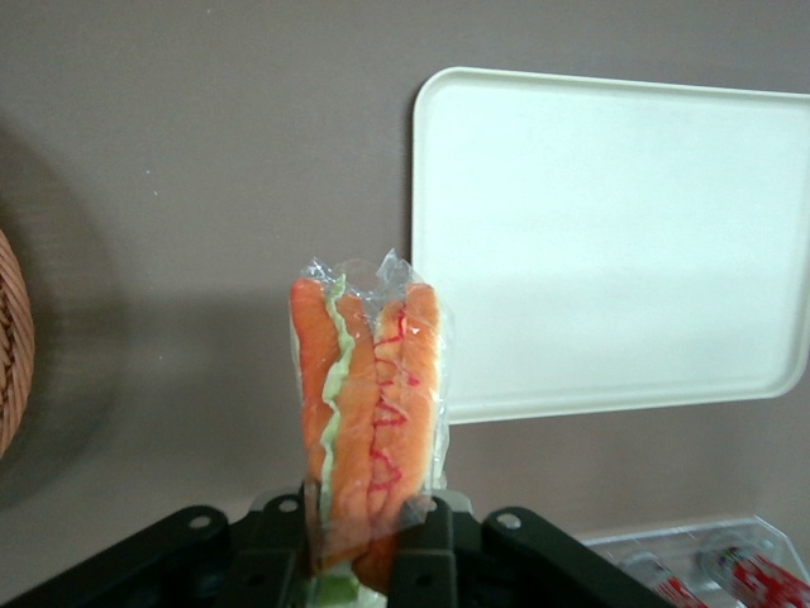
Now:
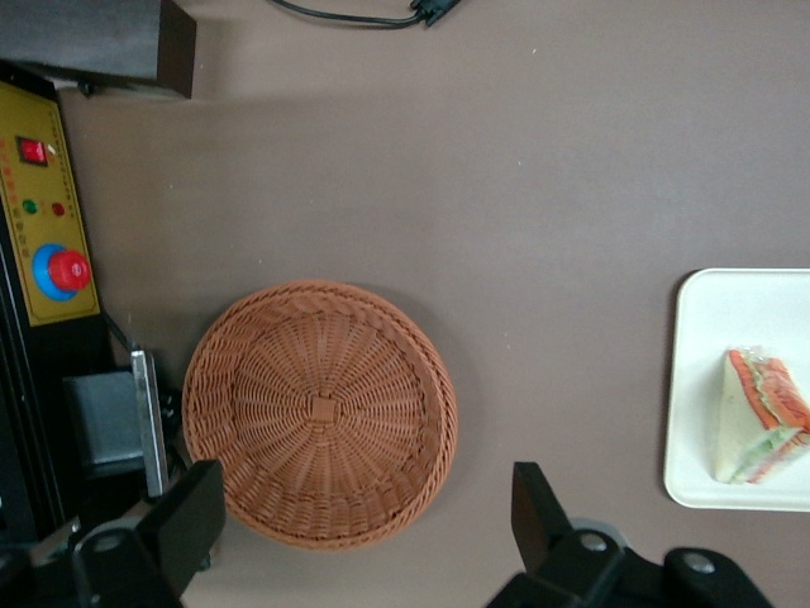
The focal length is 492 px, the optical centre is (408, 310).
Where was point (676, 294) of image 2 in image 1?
[413, 115]
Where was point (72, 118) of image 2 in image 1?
out of view
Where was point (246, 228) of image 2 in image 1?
out of view
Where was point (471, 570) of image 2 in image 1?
hidden
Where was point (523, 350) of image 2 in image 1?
[181, 201]
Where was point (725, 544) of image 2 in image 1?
[493, 468]
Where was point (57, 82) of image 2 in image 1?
out of view
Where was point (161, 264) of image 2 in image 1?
out of view
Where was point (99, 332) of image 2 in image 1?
out of view
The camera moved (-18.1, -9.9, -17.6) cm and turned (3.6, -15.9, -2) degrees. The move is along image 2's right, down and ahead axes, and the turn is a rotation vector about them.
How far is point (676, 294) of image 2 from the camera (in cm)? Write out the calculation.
Match in image 1: (413, 115)
Lens distortion: small
Without the rotation = (413, 115) rotated by (-3.6, 15.9, 2) degrees = (558, 145)
Disparity in y = 145 - 294 = -149 px
Pixels from centre = 145 - 310 = -165 px
Depth = (focal length × move down - pixels from centre × move ahead) / disparity = (492 × (-9.9) - (-165) × (-17.6)) / (-149) = (-4870.8 - 2904) / (-149) = -7774.8 / (-149) = 52.2 cm
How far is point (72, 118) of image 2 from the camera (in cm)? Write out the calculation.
Match in image 1: out of view, so can't triangulate
Estimated depth ≈ 53.9 cm
